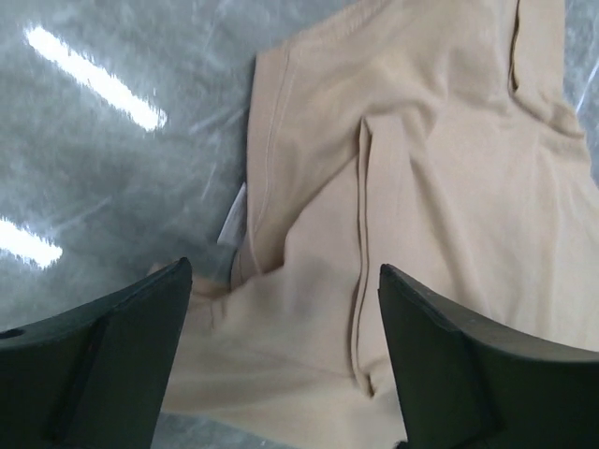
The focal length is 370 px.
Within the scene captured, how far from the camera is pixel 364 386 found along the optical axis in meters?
0.26

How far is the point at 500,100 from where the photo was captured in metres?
0.27

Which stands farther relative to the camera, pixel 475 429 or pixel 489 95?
pixel 489 95

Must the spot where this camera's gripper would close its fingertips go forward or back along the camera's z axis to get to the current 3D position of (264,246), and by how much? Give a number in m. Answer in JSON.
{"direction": "forward", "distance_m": 0.058}

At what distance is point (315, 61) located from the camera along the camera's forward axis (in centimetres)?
20.1

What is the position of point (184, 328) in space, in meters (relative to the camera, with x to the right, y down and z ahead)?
(-0.059, 0.053, 0.191)

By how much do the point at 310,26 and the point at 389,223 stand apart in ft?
0.41

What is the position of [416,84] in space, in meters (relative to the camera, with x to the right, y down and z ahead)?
(0.076, -0.091, 0.233)

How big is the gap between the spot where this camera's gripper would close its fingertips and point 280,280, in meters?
0.07

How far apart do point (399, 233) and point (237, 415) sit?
0.496ft

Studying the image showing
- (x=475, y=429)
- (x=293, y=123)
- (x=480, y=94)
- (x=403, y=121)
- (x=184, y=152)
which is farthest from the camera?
(x=480, y=94)

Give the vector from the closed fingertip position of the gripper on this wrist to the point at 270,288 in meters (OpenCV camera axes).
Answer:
(-0.010, 0.018, 0.063)

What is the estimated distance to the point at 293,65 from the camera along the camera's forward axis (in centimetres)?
19.5

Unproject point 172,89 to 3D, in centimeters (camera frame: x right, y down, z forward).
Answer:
(-5.9, -6.5, 17.1)

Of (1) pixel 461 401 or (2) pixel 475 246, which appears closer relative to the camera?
(1) pixel 461 401

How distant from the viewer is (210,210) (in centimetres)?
19.0

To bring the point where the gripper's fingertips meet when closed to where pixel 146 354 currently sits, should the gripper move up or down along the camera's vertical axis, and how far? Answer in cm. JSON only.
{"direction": "down", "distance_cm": 2.0}

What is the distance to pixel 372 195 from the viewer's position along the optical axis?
0.22 metres

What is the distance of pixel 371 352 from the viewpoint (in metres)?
0.26

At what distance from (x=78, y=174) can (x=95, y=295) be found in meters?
0.06

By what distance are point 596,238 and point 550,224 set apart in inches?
3.63

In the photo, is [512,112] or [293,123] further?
[512,112]

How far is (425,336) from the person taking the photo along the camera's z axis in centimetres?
9.4

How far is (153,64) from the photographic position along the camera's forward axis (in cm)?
16.6

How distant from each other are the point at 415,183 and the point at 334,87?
0.09m

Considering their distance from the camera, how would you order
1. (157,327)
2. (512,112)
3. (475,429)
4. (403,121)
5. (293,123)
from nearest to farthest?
(475,429) → (157,327) → (293,123) → (403,121) → (512,112)

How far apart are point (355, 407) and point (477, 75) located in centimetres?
24.7
